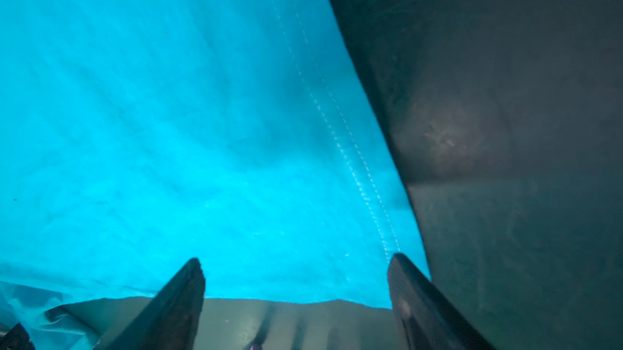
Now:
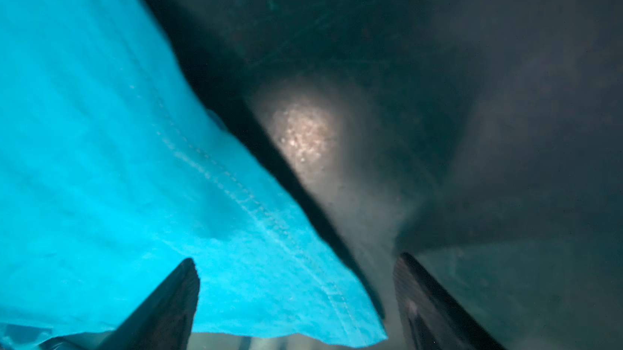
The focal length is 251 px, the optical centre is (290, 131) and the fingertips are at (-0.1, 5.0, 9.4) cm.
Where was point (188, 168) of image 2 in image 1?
[304, 99]
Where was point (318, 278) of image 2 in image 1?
[383, 230]
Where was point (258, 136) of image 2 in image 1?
[370, 80]
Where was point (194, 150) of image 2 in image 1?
[320, 79]
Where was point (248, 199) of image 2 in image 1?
[346, 137]
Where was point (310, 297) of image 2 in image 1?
[367, 254]
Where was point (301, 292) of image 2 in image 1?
[359, 247]
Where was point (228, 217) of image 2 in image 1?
[319, 157]
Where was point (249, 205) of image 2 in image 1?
[345, 143]
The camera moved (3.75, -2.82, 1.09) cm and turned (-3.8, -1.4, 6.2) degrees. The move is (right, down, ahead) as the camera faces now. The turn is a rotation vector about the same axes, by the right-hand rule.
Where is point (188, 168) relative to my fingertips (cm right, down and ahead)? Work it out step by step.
Same point in image 1: (304, 99)
Lens distortion: small
Corrected for the turn = (304, 99) rotated by (3.8, 1.4, -6.2) degrees = (306, 80)
Parallax in x = 306 − 188 = 118 px
Pixels from centre = 306 − 290 = 16 px
Depth = (focal length × move right − pixels from centre × move ahead) ÷ parallax = (251 × 3.75 − 16 × 1.09) ÷ 118 = (941.25 − 17.44) ÷ 118 = 923.81 ÷ 118 = 7.8 cm
Right of the camera = (x − centre x) × depth ÷ focal length = (188 − 290) × 7.8 ÷ 251 = -3.2 cm
Down from the camera = (y − centre y) × depth ÷ focal length = (168 − 131) × 7.8 ÷ 251 = 1.1 cm
Offset = (right, down, depth) − fingertips = (-3.2, 1.1, 7.8) − (-0.1, 5.0, 9.4) = (-3.1, -3.9, -1.6) cm
Would the fingertips close on that exact spot? no
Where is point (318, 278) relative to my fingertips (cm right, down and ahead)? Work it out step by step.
Same point in image 1: (383, 230)
Lens distortion: small
Corrected for the turn = (383, 230) rotated by (3.8, 1.4, -6.2) degrees = (397, 201)
Parallax in x = 397 − 318 = 79 px
Pixels from centre = 397 − 290 = 107 px
Depth = (focal length × move right − pixels from centre × move ahead) ÷ parallax = (251 × 3.75 − 107 × 1.09) ÷ 79 = (941.25 − 116.63) ÷ 79 = 824.62 ÷ 79 = 10.4 cm
Right of the camera ≈ 1.2 cm
Down from the camera ≈ 5.7 cm
Offset = (right, down, depth) − fingertips = (1.2, 5.7, 10.4) − (-0.1, 5.0, 9.4) = (1.3, 0.7, 1.0) cm
Would the fingertips close on that exact spot? maybe
